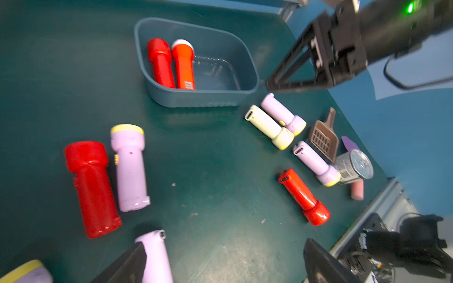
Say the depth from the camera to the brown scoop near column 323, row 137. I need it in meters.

0.46 m

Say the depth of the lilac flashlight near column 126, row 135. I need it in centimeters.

23 cm

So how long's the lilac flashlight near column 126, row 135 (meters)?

0.11 m

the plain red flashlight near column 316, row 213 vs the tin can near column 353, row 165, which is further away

The tin can

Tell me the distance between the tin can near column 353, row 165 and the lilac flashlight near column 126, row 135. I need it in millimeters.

468 mm

